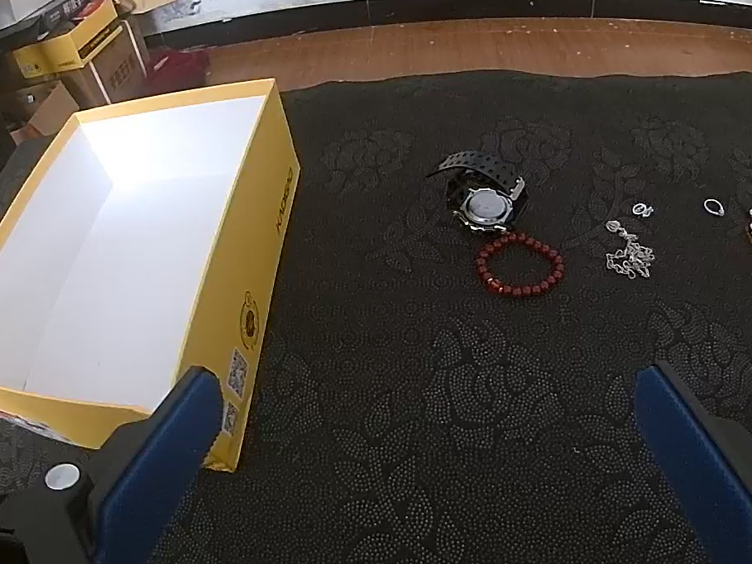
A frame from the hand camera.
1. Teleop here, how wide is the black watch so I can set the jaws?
73mm
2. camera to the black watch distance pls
424mm
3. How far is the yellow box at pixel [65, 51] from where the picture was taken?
1083mm
